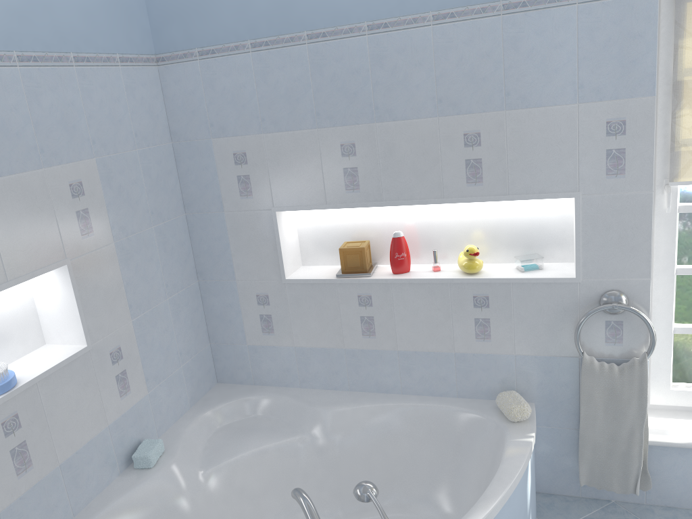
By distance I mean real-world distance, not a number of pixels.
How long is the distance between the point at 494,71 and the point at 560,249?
800 millimetres

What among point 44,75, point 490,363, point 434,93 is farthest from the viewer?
point 490,363

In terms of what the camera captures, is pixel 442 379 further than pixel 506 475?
Yes

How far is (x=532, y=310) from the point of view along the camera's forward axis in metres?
2.43

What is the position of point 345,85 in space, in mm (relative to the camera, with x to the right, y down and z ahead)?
(-1, -697, 2401)

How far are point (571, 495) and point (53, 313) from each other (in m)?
2.26

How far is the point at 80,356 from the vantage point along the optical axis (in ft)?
7.19

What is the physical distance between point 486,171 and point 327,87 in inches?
28.4

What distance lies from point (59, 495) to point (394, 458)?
1.34 metres

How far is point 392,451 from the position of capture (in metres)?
2.64

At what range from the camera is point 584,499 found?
2586 mm

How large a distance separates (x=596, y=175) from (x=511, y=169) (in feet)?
1.00

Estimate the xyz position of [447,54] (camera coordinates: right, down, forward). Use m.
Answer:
(0.38, -0.77, 2.24)

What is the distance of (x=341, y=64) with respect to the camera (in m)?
2.38

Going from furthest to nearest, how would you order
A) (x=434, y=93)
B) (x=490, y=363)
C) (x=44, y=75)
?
(x=490, y=363), (x=434, y=93), (x=44, y=75)

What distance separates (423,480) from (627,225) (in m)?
1.35

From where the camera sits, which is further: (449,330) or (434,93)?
(449,330)

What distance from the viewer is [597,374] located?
2352mm

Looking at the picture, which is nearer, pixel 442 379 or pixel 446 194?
pixel 446 194

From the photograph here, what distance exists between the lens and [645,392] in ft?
7.54

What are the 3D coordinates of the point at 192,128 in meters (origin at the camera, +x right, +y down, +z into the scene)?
(-0.68, -0.59, 2.68)

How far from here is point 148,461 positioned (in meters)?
2.38

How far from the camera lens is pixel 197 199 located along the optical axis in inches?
109
